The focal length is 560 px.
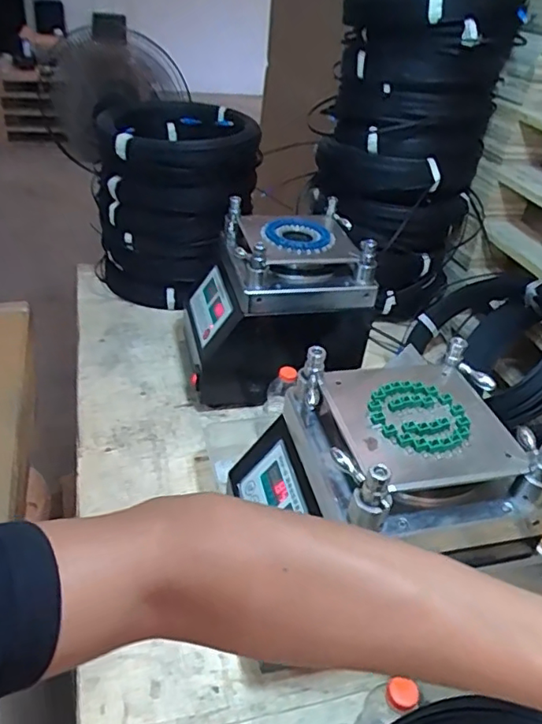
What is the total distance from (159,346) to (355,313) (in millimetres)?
387

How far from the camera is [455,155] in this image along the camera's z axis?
43.77 inches

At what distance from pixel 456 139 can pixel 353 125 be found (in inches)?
7.85

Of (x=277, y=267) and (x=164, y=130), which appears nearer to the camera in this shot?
(x=277, y=267)

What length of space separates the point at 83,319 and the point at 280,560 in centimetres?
95.4

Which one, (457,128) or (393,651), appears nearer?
(393,651)

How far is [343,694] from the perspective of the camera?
61.5cm

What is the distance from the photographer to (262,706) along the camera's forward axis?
0.595m

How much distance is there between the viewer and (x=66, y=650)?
0.240 metres

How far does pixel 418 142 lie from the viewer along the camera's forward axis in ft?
3.459

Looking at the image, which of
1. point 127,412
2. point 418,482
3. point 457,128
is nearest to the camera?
point 418,482

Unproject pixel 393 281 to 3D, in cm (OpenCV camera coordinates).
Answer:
(27.4, -18.0, 126.0)

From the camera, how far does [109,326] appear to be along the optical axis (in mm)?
1106

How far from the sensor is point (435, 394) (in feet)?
1.987

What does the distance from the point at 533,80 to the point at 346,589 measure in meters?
1.139

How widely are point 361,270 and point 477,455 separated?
40.0cm

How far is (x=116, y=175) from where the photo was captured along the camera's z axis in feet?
3.304

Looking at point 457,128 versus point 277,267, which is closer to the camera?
point 277,267

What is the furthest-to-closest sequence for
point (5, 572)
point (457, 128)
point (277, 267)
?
point (457, 128) > point (277, 267) > point (5, 572)

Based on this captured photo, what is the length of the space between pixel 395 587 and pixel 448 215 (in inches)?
42.44

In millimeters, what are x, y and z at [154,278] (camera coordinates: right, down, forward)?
(-236, -169, 1147)

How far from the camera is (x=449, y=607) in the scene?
25.7cm

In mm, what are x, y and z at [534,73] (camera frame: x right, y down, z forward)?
(497, -544, 1065)
